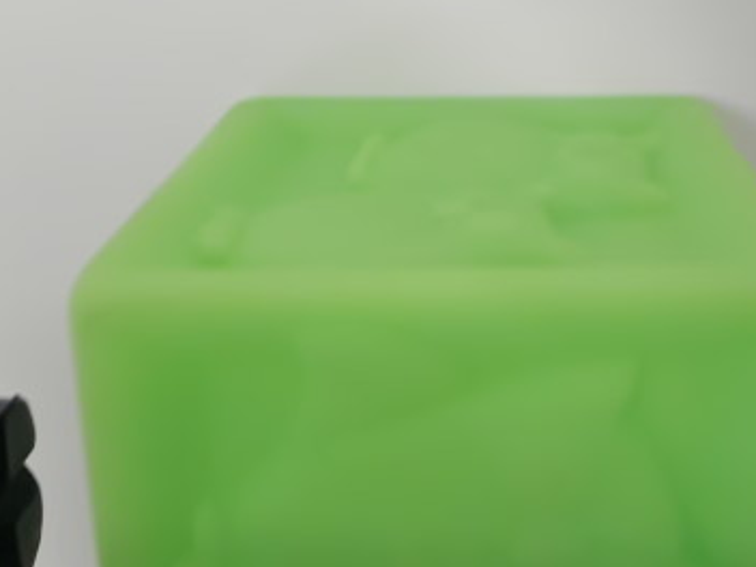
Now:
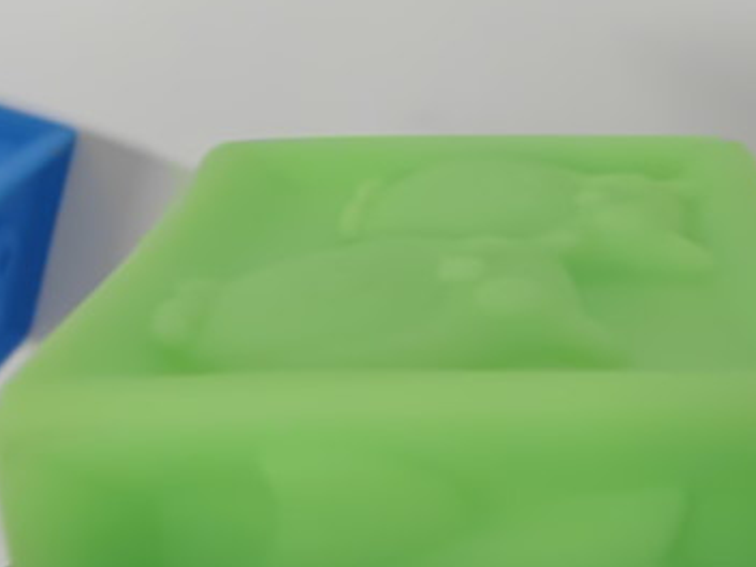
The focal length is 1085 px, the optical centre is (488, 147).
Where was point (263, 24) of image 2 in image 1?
out of view
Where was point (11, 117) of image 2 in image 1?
out of view
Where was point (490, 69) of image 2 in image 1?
[3, 263]
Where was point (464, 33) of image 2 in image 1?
out of view
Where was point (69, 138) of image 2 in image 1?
out of view
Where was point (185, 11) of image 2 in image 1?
out of view
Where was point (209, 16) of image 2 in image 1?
out of view
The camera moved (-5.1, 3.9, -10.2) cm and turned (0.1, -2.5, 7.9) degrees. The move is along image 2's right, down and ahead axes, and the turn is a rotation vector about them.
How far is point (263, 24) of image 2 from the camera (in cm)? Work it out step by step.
In image 1: out of view, so can't triangulate
Estimated depth ≈ 23.5 cm
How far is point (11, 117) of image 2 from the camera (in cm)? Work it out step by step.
In image 1: out of view, so can't triangulate
Estimated depth ≈ 23.8 cm
